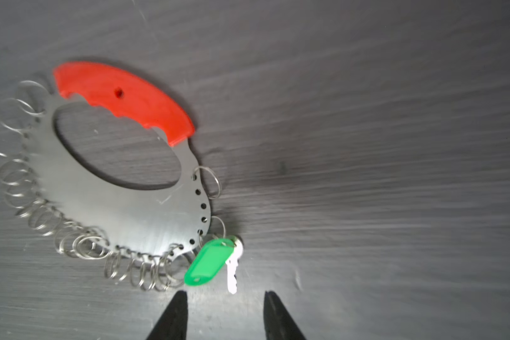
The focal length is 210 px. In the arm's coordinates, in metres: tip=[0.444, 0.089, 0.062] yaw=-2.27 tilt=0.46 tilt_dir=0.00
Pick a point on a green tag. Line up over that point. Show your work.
Green tag: pixel (217, 250)
Spot straight below the gripper: (247, 250)
Error right in the image ≈ -0.016 m
Error up in the image ≈ 0.005 m
Image right, in the arm's axes = (cos(yaw), sin(yaw)) = (cos(-2.27), sin(-2.27)) = (-0.644, -0.765)
Image up, in the arm's axes = (-sin(yaw), cos(yaw)) = (0.765, -0.644)
Move = error right × image right + error up × image up = -0.016 × (-0.644, -0.765) + 0.005 × (0.765, -0.644) = (0.014, 0.009) m
New position = tip + move = (0.444, 0.089) + (0.014, 0.009) = (0.458, 0.098) m
Length of the move = √(0.014² + 0.009²) = 0.017 m
Lined up before moving (within 0.02 m)? 0.017 < 0.02, so yes
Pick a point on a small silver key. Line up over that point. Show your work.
Small silver key: pixel (232, 263)
Spot straight below the gripper: (247, 250)
Error right in the image ≈ -0.011 m
Error up in the image ≈ -0.010 m
Image right, in the arm's axes = (cos(yaw), sin(yaw)) = (cos(-2.27), sin(-2.27)) = (-0.644, -0.765)
Image up, in the arm's axes = (-sin(yaw), cos(yaw)) = (0.765, -0.644)
Move = error right × image right + error up × image up = -0.011 × (-0.644, -0.765) + (-0.010) × (0.765, -0.644) = (-0.001, 0.015) m
New position = tip + move = (0.444, 0.089) + (-0.001, 0.015) = (0.443, 0.104) m
Length of the move = √((-0.001)² + 0.015²) = 0.015 m
Lined up before moving (within 0.02 m)? 0.015 < 0.02, so yes
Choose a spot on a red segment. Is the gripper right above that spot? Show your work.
Red segment: pixel (110, 87)
Spot straight below the gripper: (247, 250)
Error right in the image ≈ -0.095 m
Error up in the image ≈ 0.104 m
Image right, in the arm's axes = (cos(yaw), sin(yaw)) = (cos(-2.27), sin(-2.27)) = (-0.644, -0.765)
Image up, in the arm's axes = (-sin(yaw), cos(yaw)) = (0.765, -0.644)
Move = error right × image right + error up × image up = -0.095 × (-0.644, -0.765) + 0.104 × (0.765, -0.644) = (0.141, 0.006) m
New position = tip + move = (0.444, 0.089) + (0.141, 0.006) = (0.585, 0.095) m
Length of the move = √(0.141² + 0.006²) = 0.141 m
Lined up (within 0.02 m)? 0.141 ≥ 0.02, so no
